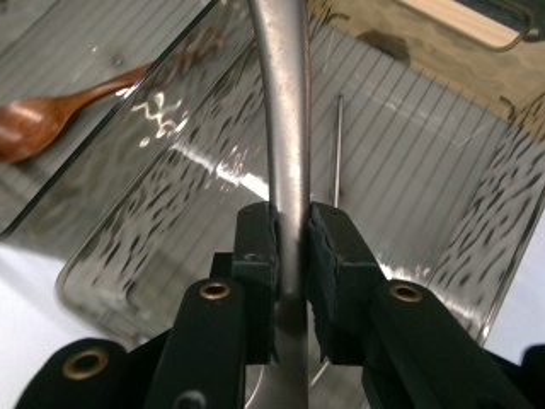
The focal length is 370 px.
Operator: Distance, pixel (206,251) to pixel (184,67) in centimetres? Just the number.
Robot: 10.6
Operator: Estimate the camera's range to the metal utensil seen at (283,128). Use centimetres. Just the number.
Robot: 8.9
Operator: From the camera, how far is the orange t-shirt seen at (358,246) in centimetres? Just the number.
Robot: orange t-shirt not found
